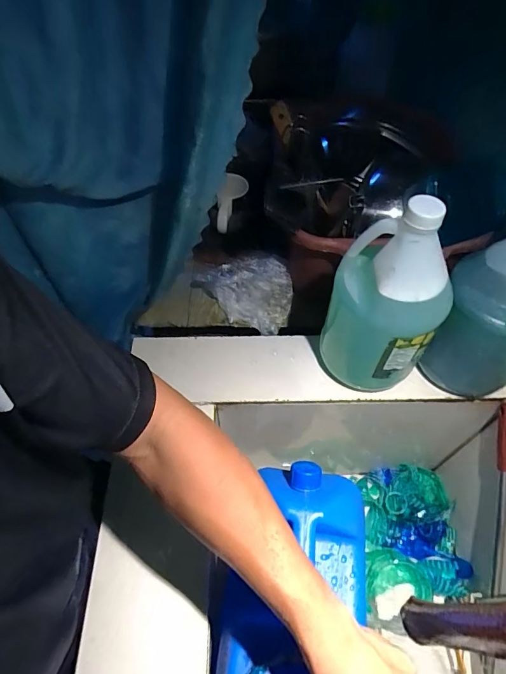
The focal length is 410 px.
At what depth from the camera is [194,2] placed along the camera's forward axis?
0.370 meters

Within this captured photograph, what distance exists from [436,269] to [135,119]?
0.423 meters

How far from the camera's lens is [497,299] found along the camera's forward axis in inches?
20.02

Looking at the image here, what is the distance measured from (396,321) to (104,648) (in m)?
0.493

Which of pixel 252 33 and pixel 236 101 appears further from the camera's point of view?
pixel 236 101

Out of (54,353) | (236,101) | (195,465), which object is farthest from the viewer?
(236,101)

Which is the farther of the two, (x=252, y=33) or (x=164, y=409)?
(x=252, y=33)

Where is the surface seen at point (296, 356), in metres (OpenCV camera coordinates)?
(0.070, 0.032, 0.655)

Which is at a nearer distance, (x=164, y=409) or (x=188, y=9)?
(x=164, y=409)

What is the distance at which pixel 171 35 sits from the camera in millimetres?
424

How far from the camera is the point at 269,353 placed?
66.7 centimetres

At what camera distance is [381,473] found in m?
0.890

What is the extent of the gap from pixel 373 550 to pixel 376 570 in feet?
0.116

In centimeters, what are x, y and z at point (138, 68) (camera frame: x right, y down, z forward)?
(-13.4, -31.3, 47.4)

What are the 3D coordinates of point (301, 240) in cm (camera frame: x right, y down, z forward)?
(7.8, -15.6, 65.3)

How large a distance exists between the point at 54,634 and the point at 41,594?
2.20 inches

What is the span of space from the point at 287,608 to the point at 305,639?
0.025 metres

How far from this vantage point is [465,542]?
2.549 ft

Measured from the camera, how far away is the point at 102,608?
1.530 ft

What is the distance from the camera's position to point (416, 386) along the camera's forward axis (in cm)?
62.9

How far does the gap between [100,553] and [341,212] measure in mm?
601

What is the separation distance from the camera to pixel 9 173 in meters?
0.459

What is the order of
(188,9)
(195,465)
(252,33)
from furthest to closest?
(252,33), (188,9), (195,465)
